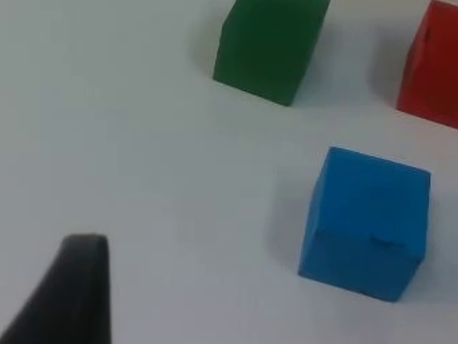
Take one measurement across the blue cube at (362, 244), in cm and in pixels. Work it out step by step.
True size ≈ 6.6 cm
Edges: (351, 290), (385, 161)
Size in pixels = sqrt((385 - 351)^2 + (290 - 161)^2) = 133 px
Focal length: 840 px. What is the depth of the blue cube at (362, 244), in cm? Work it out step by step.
Depth = focal length * true size / size in pixels = 840 * 6.6 / 133 = 41.7 cm
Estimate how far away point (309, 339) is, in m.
0.409
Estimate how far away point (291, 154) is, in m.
0.478
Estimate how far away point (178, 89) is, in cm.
50.5
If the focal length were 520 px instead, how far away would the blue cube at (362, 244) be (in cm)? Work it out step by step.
Depth = focal length * true size / size in pixels = 520 * 6.6 / 133 = 25.8 cm
